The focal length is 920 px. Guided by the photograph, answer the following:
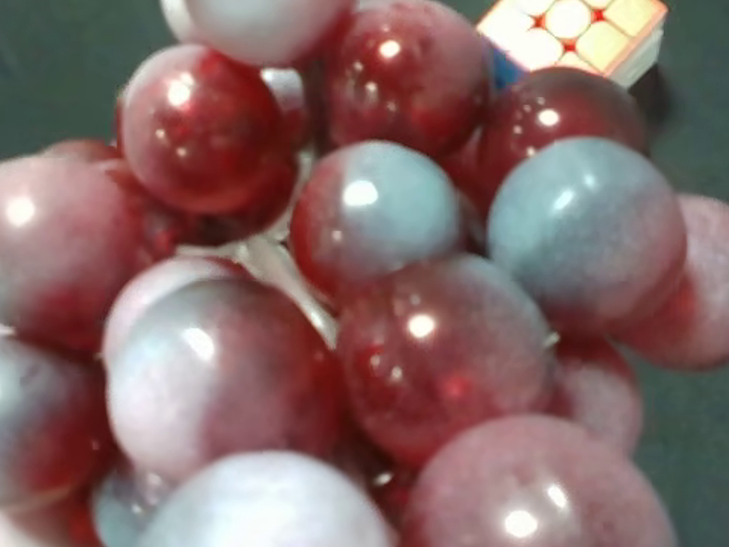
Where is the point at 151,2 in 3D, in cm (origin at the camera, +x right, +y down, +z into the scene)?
(-11.7, -14.9, 50.7)

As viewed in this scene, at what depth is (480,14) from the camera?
1.551ft

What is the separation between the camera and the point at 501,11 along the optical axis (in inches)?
16.15

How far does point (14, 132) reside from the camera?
0.512 meters

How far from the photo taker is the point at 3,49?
52.2 cm

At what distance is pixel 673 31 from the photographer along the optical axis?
0.453 meters

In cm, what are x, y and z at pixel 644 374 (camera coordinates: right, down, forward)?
(12.9, 4.7, 43.0)

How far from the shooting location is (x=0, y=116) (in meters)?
0.516

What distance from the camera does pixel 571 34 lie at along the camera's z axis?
15.85 inches

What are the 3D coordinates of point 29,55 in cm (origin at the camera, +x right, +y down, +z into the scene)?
(-18.7, -12.2, 51.8)

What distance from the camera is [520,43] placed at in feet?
1.334

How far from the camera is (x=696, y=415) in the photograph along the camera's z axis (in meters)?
0.424
